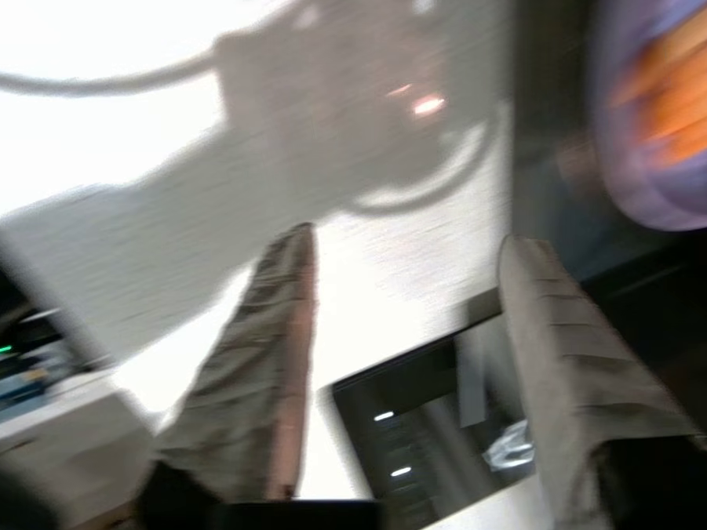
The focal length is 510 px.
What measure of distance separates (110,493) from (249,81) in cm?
181.4

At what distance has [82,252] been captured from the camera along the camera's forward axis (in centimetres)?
23.4

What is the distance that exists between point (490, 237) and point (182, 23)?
20.9cm

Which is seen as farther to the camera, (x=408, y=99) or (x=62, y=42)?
(x=408, y=99)

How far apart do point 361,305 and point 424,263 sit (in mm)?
47

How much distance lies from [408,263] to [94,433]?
1.479 metres

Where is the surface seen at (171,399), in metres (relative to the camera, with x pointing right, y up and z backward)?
(-0.111, -0.082, -0.310)

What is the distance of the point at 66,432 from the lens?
4.694ft

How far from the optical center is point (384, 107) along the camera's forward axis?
0.241 metres

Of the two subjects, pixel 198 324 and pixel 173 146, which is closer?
pixel 173 146

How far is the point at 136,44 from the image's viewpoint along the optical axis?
192mm

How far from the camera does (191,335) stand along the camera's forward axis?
11.24 inches

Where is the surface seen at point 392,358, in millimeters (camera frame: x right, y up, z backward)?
(28, -67, -360)

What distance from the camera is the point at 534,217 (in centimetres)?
31.6

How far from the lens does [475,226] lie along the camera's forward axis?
12.15 inches

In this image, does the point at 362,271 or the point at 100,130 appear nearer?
the point at 100,130

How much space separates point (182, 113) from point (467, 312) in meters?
0.229

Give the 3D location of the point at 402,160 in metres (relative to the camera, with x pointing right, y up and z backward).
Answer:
(0.025, 0.053, -0.262)

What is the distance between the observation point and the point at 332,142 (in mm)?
243

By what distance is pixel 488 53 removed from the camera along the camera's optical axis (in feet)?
0.790

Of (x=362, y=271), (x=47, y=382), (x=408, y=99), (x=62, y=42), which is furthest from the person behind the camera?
(x=47, y=382)

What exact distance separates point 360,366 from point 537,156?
0.586 feet

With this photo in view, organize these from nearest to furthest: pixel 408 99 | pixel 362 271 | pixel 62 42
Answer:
pixel 62 42 → pixel 408 99 → pixel 362 271
